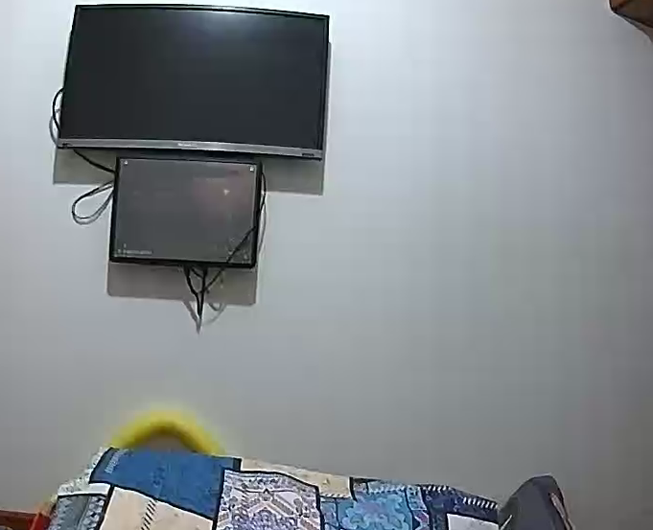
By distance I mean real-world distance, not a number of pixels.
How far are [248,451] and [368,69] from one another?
3.916ft

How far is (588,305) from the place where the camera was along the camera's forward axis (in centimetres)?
185.4

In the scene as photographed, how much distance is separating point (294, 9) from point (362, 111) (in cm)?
38.1

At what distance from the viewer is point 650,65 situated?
6.348 feet

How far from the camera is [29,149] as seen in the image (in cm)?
153.5

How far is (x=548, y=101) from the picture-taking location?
1.83 meters

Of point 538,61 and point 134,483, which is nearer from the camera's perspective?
point 134,483

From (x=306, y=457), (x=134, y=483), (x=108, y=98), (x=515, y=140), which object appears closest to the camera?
(x=134, y=483)

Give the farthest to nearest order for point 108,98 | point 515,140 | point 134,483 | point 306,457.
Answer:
point 515,140 → point 306,457 → point 108,98 → point 134,483

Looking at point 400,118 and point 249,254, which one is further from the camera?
point 400,118

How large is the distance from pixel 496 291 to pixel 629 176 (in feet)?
2.29

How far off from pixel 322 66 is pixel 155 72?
0.46 metres

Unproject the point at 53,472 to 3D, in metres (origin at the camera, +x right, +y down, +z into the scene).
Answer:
(-0.807, 0.598, 1.529)

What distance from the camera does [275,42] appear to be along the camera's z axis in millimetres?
1601

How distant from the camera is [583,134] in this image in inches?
73.10

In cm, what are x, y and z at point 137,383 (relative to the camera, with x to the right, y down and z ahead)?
(-53.5, 33.0, 158.6)

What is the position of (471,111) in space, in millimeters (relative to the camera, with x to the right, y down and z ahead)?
(455, -489, 1776)

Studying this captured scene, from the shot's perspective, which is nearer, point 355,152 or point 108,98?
point 108,98

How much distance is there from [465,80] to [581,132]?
44.9 cm

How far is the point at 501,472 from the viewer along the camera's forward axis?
1.80 metres

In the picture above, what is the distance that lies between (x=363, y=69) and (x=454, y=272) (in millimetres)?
665

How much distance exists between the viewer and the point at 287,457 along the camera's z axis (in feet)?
5.46

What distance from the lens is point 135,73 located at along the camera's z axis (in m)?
1.52
